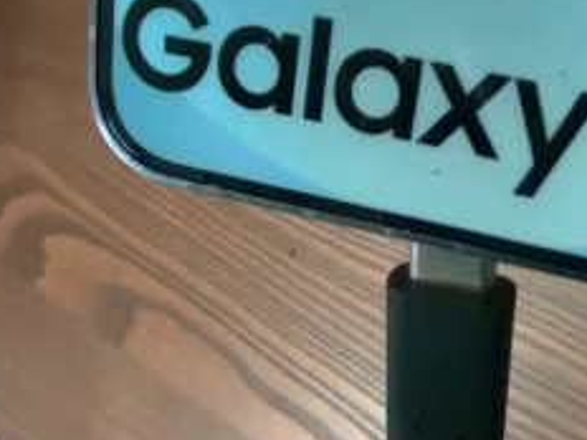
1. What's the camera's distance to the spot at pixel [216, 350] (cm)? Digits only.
53.9
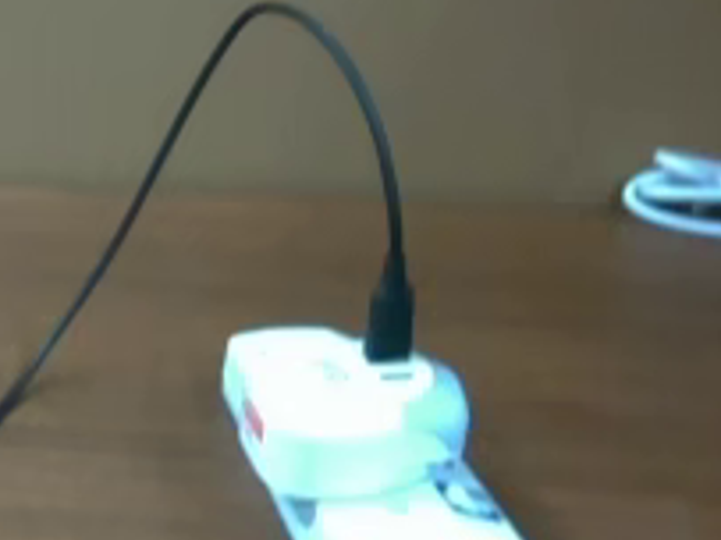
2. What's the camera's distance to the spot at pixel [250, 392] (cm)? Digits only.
39.0
